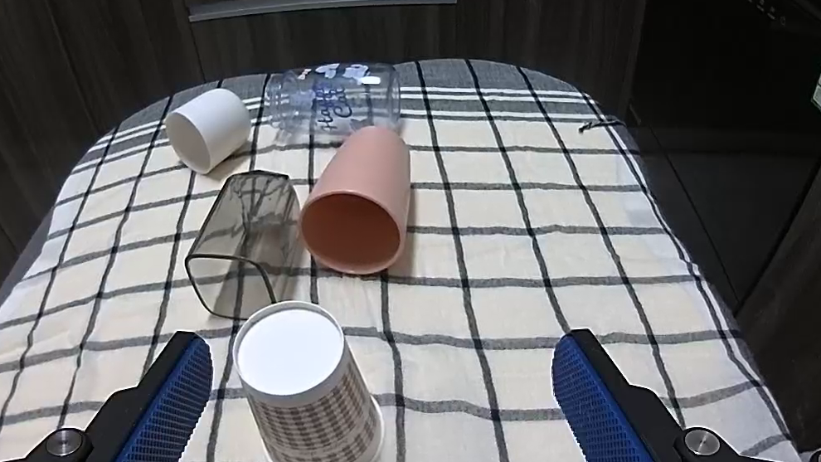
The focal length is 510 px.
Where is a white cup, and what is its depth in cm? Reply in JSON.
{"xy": [206, 129], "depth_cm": 44.4}
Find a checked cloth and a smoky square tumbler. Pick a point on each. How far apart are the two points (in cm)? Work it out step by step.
Checked cloth: pixel (499, 295), depth: about 34.8 cm
Smoky square tumbler: pixel (246, 245), depth: about 31.4 cm
Difference across the image: about 17.2 cm
Depth difference = 34.8 - 31.4 = 3.4 cm
Straight-line distance = sqrt(difference across the image^2 + depth difference^2) = sqrt(17.2^2 + 3.4^2) = 17.5 cm
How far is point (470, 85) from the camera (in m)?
0.57
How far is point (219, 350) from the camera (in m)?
0.33
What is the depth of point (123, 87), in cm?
118.2
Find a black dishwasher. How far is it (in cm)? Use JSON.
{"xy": [756, 46], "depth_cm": 54.2}
